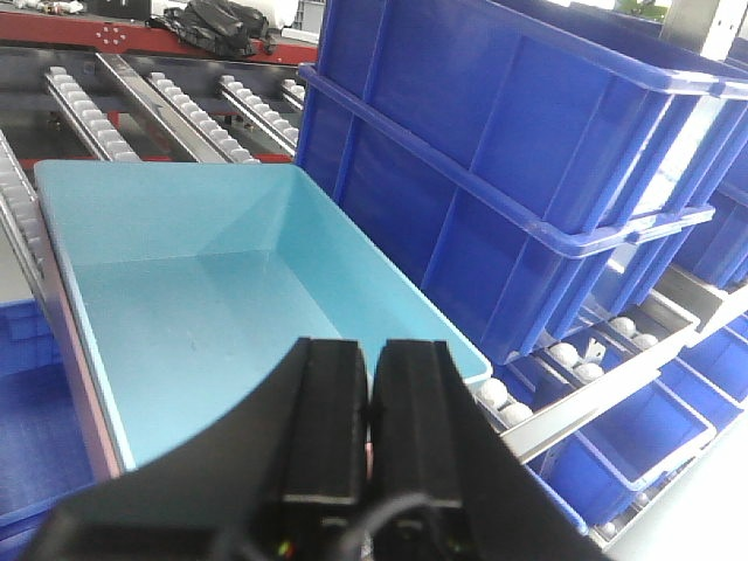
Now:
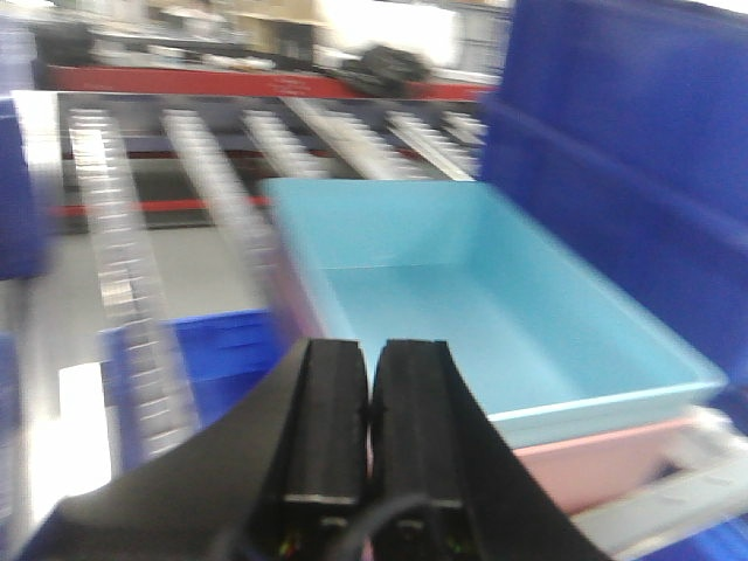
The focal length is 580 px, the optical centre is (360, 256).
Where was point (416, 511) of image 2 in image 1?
on the gripper
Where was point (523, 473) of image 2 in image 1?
on the gripper
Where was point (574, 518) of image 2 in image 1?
hidden
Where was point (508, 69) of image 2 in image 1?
[320, 46]
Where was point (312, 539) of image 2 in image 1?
on the gripper
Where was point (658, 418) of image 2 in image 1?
hidden
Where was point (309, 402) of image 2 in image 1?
on the gripper
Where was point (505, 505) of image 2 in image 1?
on the gripper
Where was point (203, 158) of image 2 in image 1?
out of view
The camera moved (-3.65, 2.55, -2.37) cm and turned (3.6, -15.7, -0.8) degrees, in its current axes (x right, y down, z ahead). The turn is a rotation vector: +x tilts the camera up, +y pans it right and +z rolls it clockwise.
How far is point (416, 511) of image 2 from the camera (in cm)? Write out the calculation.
Same point in image 1: it moves with the camera, so can't triangulate
Estimated depth ≈ 7.3 cm
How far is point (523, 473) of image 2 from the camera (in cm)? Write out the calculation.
Same point in image 1: it moves with the camera, so can't triangulate
Estimated depth ≈ 8.0 cm
